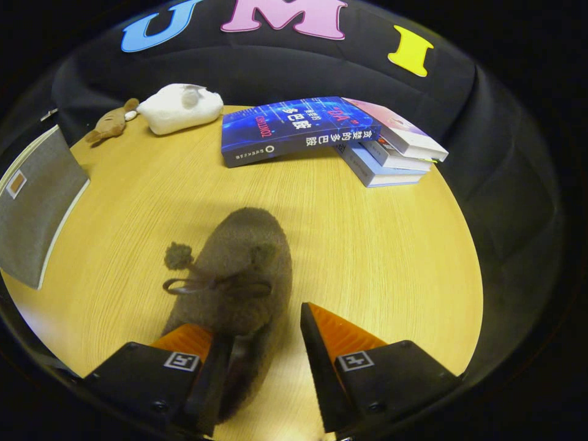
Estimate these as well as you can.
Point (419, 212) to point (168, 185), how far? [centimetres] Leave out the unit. 42.0
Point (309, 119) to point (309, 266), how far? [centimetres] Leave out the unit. 26.7
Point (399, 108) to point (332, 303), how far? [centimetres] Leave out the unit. 72.7
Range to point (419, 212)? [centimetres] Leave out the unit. 30.7
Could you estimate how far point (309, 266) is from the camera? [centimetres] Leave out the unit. 21.9
